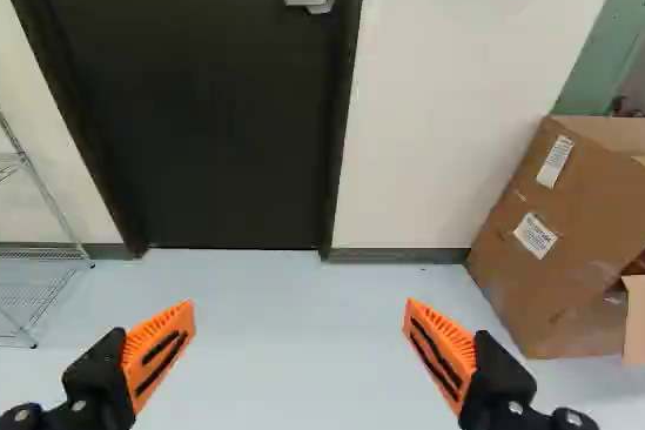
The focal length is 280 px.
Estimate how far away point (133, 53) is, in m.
0.89
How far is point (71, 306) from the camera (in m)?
1.12
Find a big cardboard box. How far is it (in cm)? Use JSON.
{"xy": [563, 257], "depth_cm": 81.6}
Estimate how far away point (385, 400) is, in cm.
85.2
